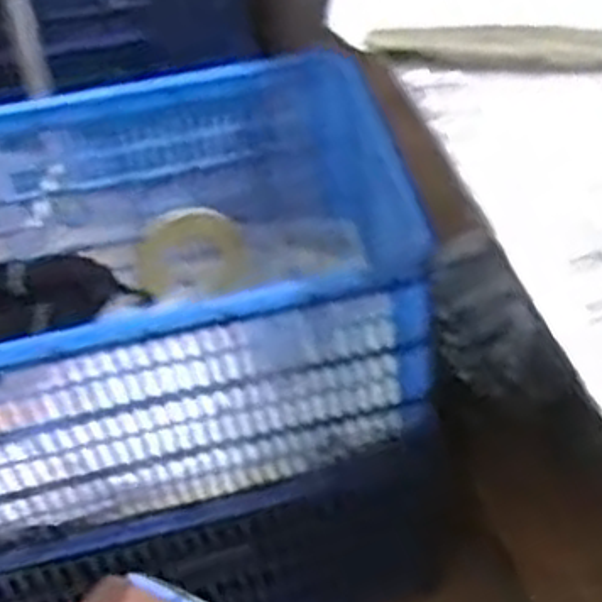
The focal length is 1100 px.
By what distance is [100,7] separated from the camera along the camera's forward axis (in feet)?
6.342

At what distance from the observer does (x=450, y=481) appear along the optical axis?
4.132 feet

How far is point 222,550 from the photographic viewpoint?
1.276 m

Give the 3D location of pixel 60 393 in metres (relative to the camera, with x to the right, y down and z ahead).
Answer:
(-0.228, 0.090, 1.087)

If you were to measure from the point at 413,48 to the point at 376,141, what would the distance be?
17.38 inches

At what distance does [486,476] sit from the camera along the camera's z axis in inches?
52.38

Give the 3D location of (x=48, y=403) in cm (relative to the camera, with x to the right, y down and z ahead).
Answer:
(-24.1, 10.0, 109.4)

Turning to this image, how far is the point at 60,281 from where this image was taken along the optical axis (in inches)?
56.33

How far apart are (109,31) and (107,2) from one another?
0.067m

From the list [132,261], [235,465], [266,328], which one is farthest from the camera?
[132,261]

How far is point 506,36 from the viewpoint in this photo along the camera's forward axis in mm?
985

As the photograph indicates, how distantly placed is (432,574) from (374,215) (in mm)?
476

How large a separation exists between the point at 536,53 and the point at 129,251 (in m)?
0.644

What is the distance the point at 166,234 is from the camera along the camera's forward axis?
143.1 cm

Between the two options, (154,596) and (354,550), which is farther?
(354,550)

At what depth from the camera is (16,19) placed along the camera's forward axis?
5.618 ft

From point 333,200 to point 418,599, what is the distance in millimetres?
524

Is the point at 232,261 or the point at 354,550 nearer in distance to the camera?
the point at 354,550

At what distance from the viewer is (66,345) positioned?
1047 millimetres

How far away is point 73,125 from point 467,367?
1.763 feet

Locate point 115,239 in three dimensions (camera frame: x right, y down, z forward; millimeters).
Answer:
(-228, -75, 1427)

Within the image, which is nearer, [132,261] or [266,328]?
[266,328]

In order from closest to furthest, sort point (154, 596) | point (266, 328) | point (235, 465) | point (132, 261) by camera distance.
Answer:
1. point (154, 596)
2. point (266, 328)
3. point (235, 465)
4. point (132, 261)
